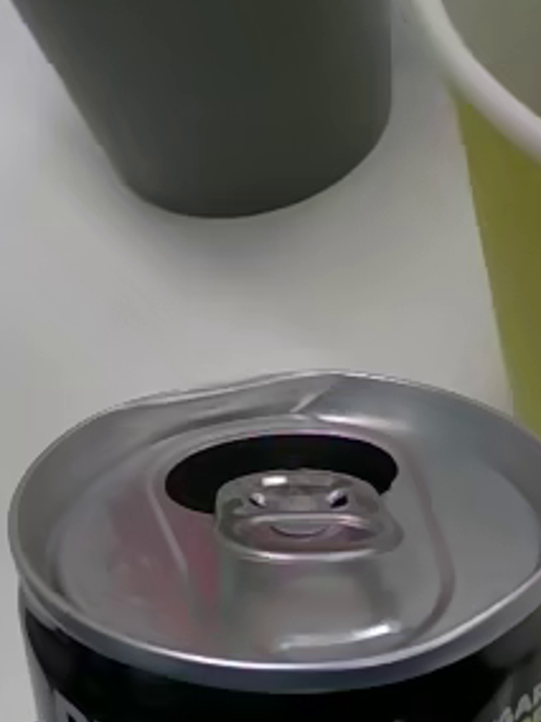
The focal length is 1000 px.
Q: How much distance lies between point [1, 509] and point [369, 265], point to point? Give it in metres. Tell me briefly.
A: Point [1, 509] and point [369, 265] sit about 0.198 m from each other.
Q: How far is point [369, 265] from me, looking through this camera? Give it in metres. Tell me briefly.
A: From the lens, point [369, 265] is about 0.467 m away.
Q: Give me the range from the camera to point [460, 227]. Give it in metres. Tell me briefly.
A: The depth at point [460, 227] is 0.468 m.
